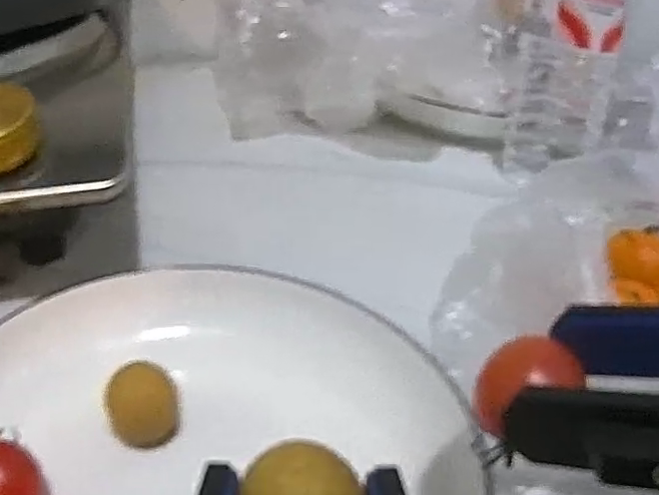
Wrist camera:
[request] Is the small yellow-brown fruit @ [140, 404] the wrong answer to 'which is more to the left in this image, the small yellow-brown fruit @ [140, 404] or the cherry tomato @ [0, 486]?'
(A) yes
(B) no
[reply] (A) yes
[request] If I want a cropped picture showing the cherry tomato @ [0, 486] without the small yellow-brown fruit @ [140, 404], should I cut from the right or left side?
(A) left
(B) right
[reply] (B) right
